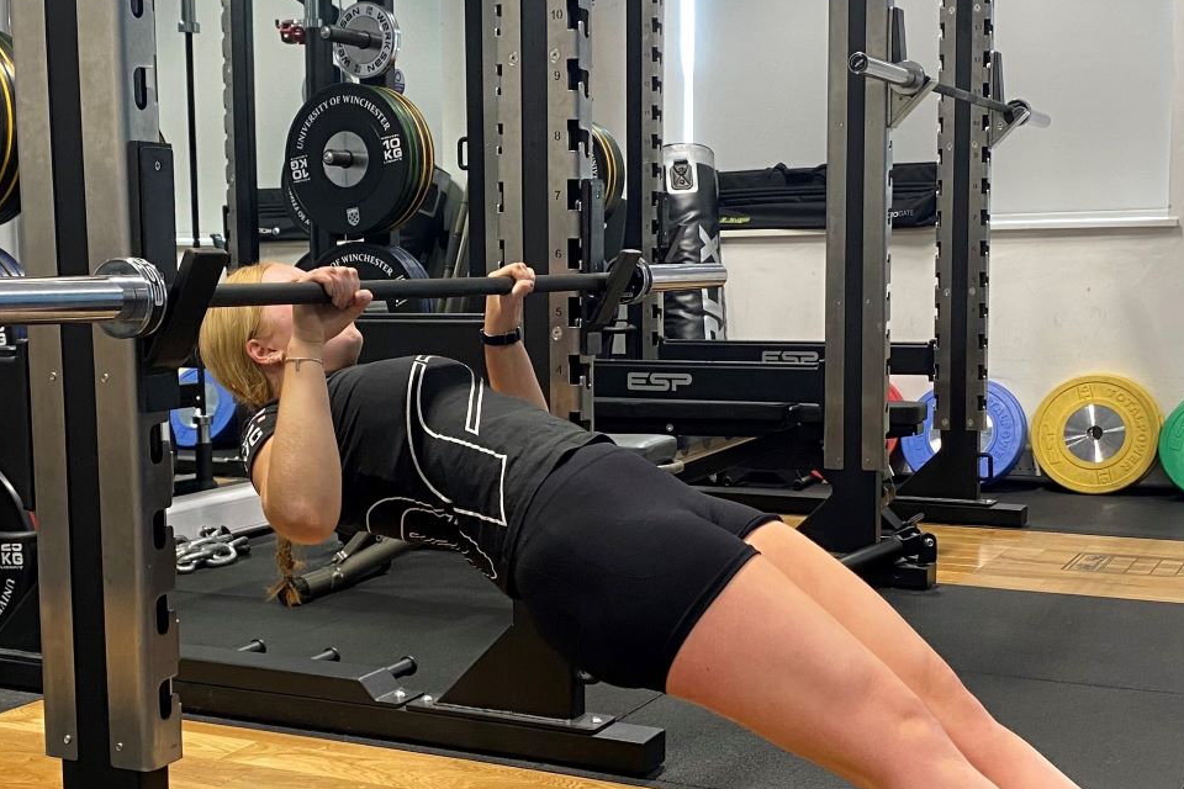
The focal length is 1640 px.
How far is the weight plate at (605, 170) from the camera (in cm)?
611.3
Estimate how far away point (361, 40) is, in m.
5.53
